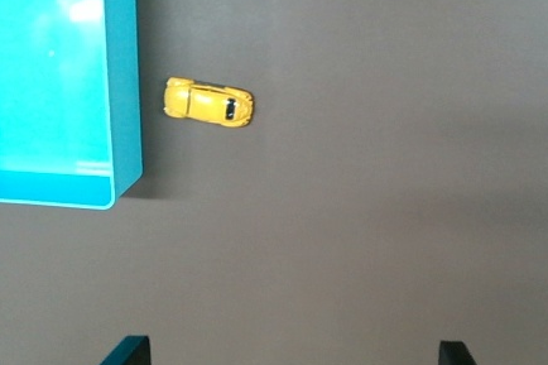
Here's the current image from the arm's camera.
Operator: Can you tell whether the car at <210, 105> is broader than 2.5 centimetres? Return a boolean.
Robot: true
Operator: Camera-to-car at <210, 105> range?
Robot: 57.4 centimetres
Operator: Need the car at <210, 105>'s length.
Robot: 10.6 centimetres
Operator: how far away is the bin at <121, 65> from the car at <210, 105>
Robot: 10.6 centimetres
